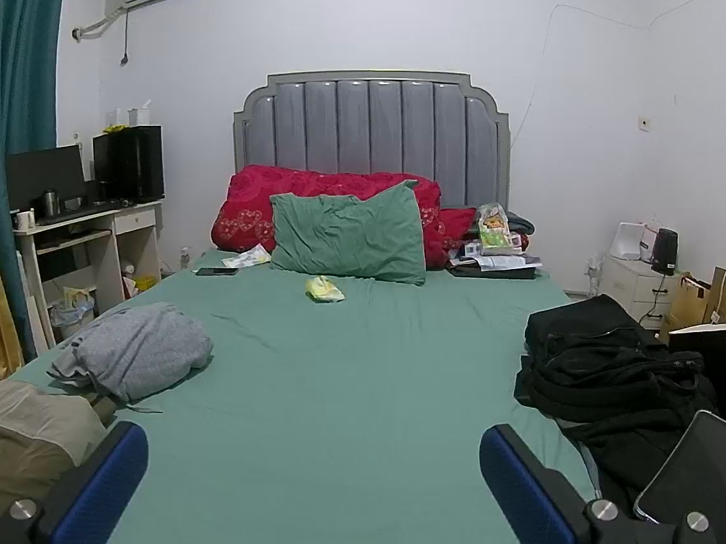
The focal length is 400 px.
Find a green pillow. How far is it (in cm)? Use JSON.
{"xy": [322, 234], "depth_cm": 151.8}
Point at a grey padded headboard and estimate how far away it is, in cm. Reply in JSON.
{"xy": [425, 124], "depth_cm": 192.8}
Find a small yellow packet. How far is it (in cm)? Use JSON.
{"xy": [322, 289], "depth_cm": 128.8}
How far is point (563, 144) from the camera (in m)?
1.937
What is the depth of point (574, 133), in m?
1.888
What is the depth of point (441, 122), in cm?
195.8
